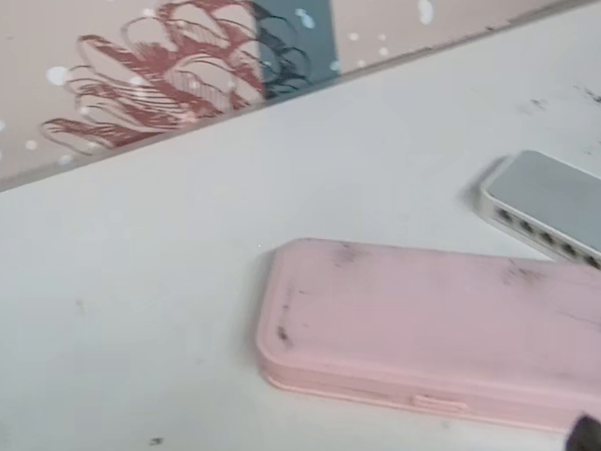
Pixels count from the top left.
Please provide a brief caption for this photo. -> Two objects on a white surface
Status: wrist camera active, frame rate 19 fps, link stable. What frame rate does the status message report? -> The status message reports a frame rate of 19 fps.
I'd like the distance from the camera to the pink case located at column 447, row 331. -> It's about 34.8cm away.
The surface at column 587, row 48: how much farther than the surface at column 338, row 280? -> My estimate is 22.3cm.
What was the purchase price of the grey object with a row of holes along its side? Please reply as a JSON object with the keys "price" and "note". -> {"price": null, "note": "The price cannot be determined from the photo."}
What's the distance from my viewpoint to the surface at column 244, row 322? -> 39.5cm or so.
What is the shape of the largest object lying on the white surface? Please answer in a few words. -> An elongated, rounded rectangular box
